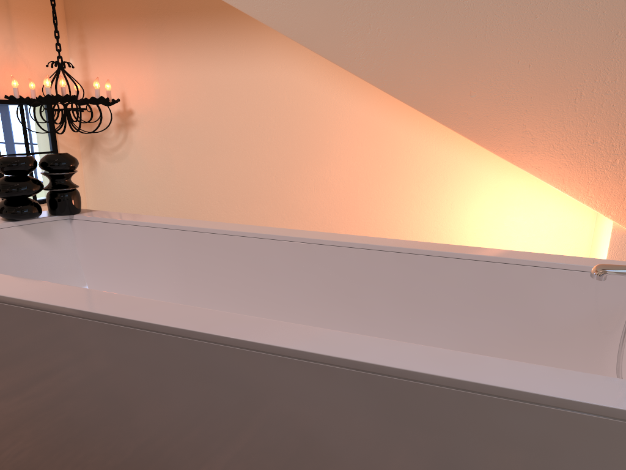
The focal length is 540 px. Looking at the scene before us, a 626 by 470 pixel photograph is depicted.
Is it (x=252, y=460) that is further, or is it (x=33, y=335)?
(x=33, y=335)

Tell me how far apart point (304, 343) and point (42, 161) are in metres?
1.33

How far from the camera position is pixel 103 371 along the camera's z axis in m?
1.00

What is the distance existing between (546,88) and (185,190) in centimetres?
236

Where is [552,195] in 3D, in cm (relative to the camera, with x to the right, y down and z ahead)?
(118, -30, 268)

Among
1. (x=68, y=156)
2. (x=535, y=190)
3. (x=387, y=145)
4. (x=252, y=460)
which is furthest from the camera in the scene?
(x=387, y=145)

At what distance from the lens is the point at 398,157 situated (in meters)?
2.92

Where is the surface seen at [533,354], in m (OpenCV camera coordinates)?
(0.57, 0.25, 1.39)

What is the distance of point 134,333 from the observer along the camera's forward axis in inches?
36.9

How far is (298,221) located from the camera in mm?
3248

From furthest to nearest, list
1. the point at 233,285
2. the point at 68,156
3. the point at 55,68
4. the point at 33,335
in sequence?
the point at 55,68 → the point at 68,156 → the point at 233,285 → the point at 33,335

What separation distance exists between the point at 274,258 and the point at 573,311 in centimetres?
81

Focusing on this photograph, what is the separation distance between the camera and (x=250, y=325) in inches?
35.8

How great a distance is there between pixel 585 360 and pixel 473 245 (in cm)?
159

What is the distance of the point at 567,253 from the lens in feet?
8.95

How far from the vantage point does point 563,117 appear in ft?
5.86

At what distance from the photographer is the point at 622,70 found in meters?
1.60

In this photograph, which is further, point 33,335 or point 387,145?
point 387,145

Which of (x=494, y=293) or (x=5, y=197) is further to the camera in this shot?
(x=5, y=197)

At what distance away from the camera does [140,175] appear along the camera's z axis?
11.8 feet

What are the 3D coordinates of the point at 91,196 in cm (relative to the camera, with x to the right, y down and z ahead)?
(-156, -42, 380)

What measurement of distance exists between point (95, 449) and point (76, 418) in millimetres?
75

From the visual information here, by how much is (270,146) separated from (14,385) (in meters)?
2.29
